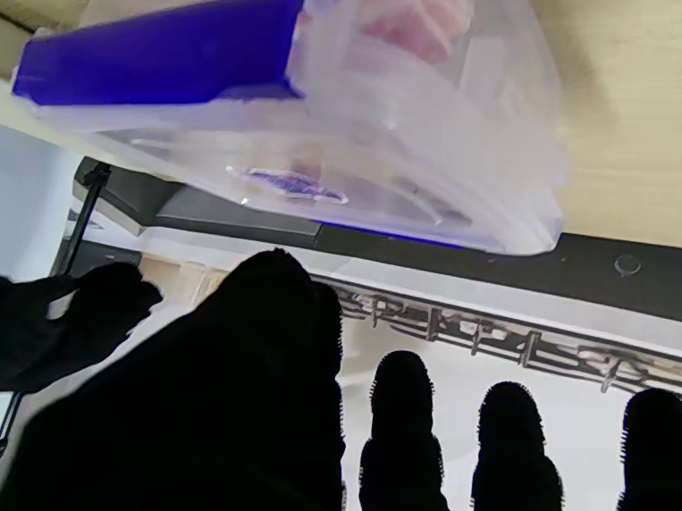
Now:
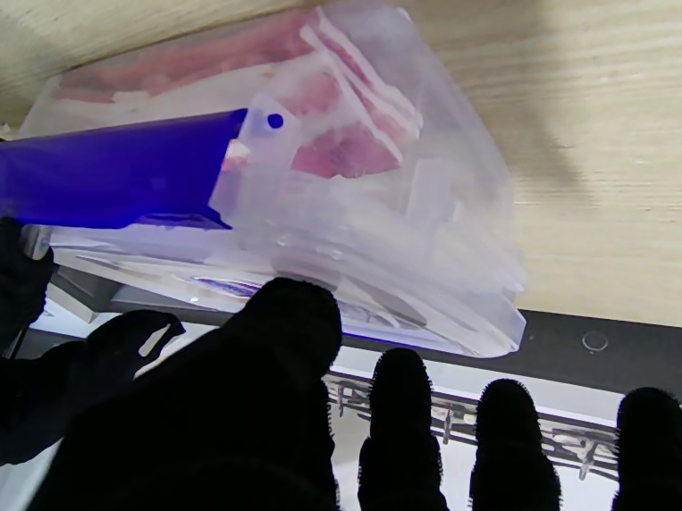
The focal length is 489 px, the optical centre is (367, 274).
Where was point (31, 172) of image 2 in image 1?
[97, 57]
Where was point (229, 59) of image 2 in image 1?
out of view
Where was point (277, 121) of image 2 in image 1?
out of view
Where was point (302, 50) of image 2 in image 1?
out of view
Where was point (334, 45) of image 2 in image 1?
out of view
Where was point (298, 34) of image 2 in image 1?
out of view
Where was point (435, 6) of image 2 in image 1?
out of view
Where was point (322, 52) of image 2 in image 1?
out of view
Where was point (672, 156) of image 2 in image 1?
out of view
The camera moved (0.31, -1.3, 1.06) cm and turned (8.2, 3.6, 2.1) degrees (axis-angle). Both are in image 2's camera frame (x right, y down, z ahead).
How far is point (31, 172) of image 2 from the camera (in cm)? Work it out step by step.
Same point in image 1: (97, 57)
Lens distortion: small
Corrected for the turn = (97, 57) rotated by (-8.2, -3.6, -2.1) degrees = (64, 140)
Disparity in x = 64 - 31 = 33 px
Pixels from centre = 64 - 367 = -303 px
Depth = (focal length * move right - pixels from centre * move ahead) / disparity = (489 * 0.31 - (-303) * 1.06) / 33 = (151.59 - (-321.18)) / 33 = 472.77 / 33 = 14.3 cm
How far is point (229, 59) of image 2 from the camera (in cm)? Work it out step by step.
Same point in image 1: out of view, so can't triangulate
Estimated depth: about 13.5 cm
